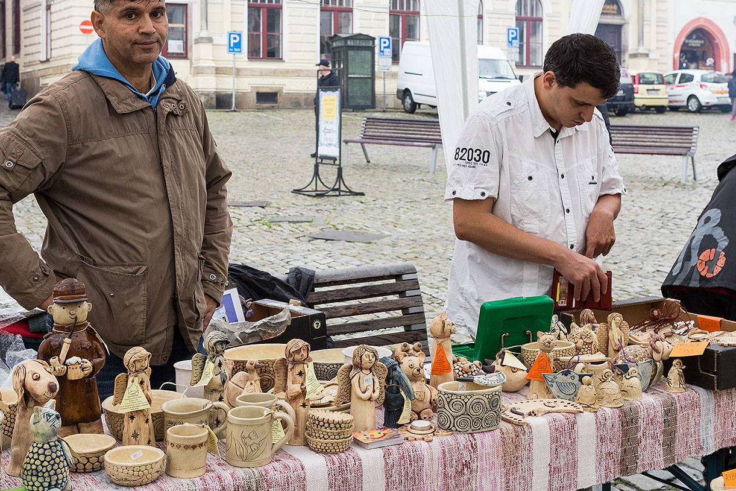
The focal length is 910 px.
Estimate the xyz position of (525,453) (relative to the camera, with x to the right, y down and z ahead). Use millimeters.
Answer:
(341, 448, 1971)

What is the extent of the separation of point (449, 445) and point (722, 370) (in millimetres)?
826

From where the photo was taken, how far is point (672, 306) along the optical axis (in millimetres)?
2771

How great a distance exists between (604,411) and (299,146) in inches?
612

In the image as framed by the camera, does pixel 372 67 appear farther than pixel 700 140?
Yes

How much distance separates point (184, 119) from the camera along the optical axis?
236 centimetres

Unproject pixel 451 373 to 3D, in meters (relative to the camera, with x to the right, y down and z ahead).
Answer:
(0.19, 0.29, 2.10)

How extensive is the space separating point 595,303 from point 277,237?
613 cm

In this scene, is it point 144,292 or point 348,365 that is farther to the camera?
point 144,292

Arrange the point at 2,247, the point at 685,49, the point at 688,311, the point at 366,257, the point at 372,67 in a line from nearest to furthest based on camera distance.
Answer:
the point at 2,247, the point at 688,311, the point at 366,257, the point at 372,67, the point at 685,49

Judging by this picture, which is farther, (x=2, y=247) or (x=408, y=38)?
(x=408, y=38)

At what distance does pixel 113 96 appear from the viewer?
7.22 ft

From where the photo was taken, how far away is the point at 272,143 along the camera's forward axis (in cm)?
1758

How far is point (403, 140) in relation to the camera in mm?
14063

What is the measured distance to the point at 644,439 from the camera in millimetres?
2159

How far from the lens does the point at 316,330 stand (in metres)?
2.48

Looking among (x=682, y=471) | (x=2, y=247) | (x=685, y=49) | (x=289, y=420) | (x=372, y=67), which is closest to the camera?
(x=289, y=420)

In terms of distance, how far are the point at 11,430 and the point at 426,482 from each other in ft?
2.65

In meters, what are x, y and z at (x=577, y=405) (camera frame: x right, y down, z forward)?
(0.47, 0.36, 2.07)

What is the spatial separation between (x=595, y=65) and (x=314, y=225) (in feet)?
23.0

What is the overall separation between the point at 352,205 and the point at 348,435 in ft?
29.8

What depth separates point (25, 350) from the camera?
2.91 metres

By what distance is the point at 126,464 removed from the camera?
159cm
